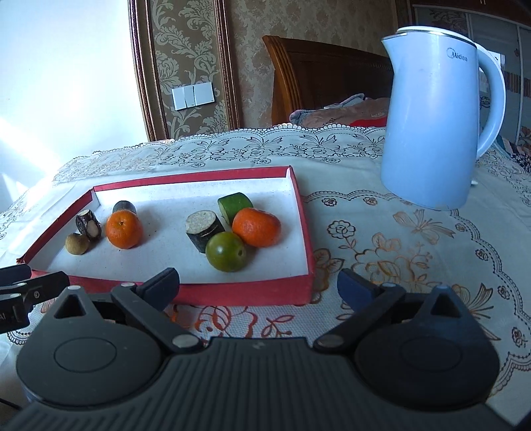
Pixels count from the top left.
Would a person facing the camera need to reach to their left to get the tray at (166, 247)?
Answer:
no
To guide a person at the camera from the orange at (259, 228) to the tall pale blue kettle, do I say go right or left?
Answer:
right
Was the camera aimed too far right to have the tall pale blue kettle centred?
Answer:
no
